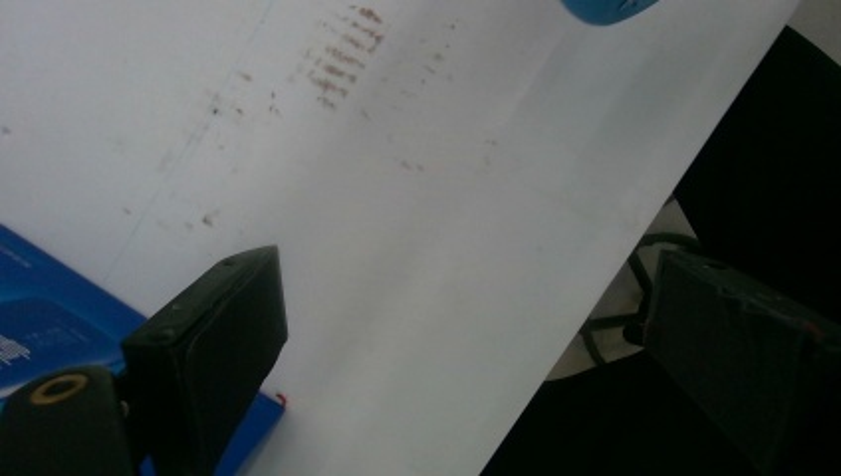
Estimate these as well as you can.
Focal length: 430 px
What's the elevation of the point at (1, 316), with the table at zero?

Its height is 7.8 cm.

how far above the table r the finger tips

The drop is 18.6 cm.

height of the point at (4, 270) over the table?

It's 4.3 cm up.

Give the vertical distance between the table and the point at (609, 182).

Its height is 0.0 cm.

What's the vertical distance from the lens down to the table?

It's 29.9 cm up.

